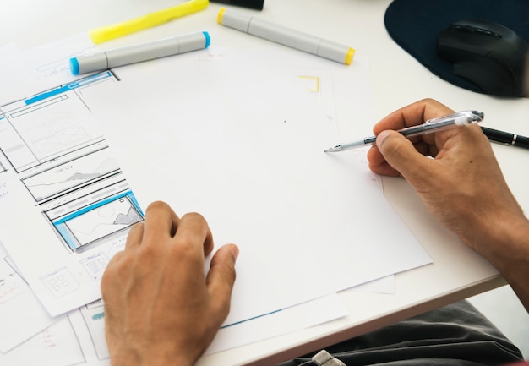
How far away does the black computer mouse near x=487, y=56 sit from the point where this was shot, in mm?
863 millimetres

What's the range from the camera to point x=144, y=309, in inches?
26.2 inches

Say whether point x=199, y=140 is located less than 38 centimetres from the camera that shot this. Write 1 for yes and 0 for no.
0

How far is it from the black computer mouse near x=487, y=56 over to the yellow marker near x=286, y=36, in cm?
20.2 centimetres

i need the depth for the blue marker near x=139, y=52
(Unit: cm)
85.3 centimetres

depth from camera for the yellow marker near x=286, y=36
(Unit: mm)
887 millimetres

